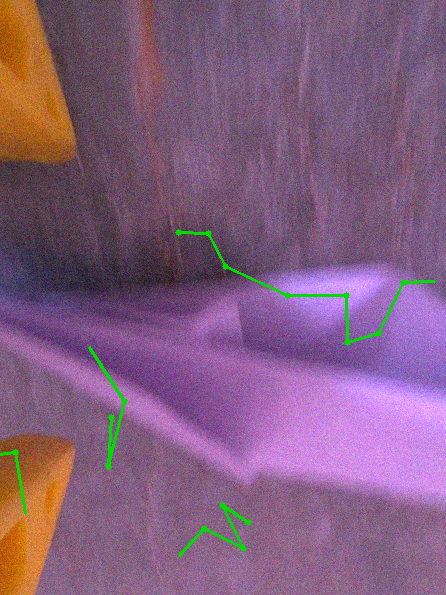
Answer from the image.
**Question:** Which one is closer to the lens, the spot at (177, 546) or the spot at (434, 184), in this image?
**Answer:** the spot at (434, 184)

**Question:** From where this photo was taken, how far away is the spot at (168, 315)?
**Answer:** approx. 4.5 inches

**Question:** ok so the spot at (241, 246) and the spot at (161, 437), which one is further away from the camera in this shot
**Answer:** the spot at (161, 437)

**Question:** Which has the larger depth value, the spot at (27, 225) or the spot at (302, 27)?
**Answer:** the spot at (27, 225)

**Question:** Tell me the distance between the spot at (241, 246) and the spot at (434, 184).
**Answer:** approx. 2.0 inches

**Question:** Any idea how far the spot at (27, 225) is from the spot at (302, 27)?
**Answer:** approx. 3.1 inches

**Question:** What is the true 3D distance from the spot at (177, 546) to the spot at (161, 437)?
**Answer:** approx. 4.0 inches

